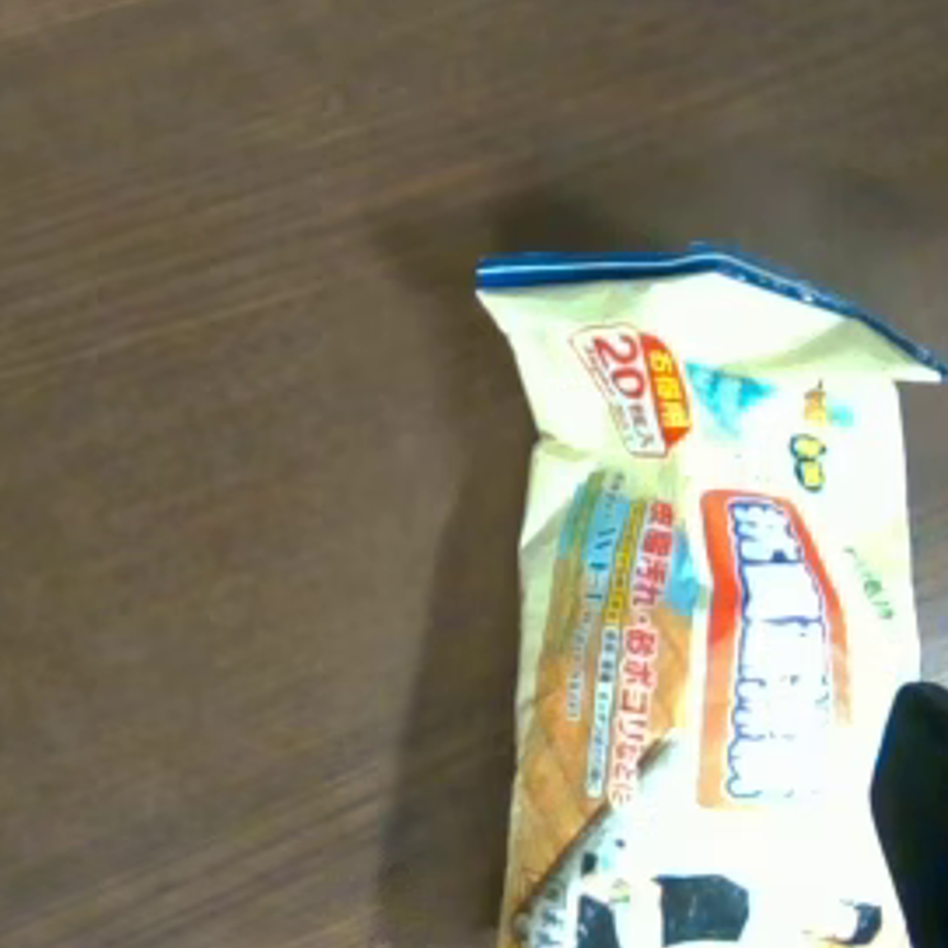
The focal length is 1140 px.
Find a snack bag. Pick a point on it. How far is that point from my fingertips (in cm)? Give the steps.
Where the fingertips would meet: at (316, 755), depth ≈ 9.5 cm
Snack bag: at (722, 645), depth ≈ 29.3 cm
Ahead = object depth - fingertip depth = 29.3 - 9.5 = 19.8 cm
Right of the fingertips ≈ 10.3 cm
Down from the fingertips ≈ 4.2 cm
Distance = √(ahead² + right² + down²) = √(19.8² + 10.3² + 4.2²) = 22.7 cm
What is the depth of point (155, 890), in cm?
33.0
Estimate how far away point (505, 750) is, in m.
0.342
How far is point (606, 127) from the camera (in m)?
0.365
